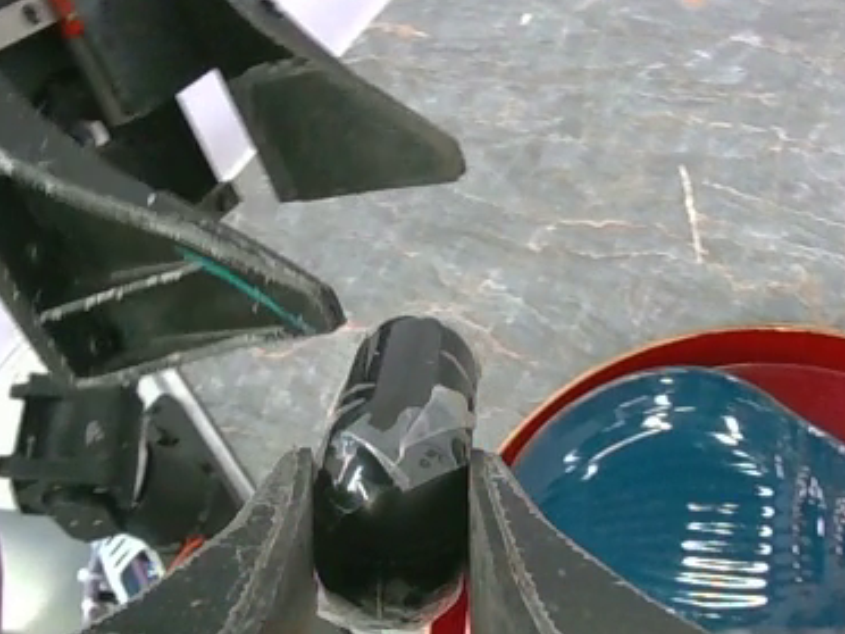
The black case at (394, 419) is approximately 2.2 centimetres in width.
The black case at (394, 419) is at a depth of 13.9 centimetres.
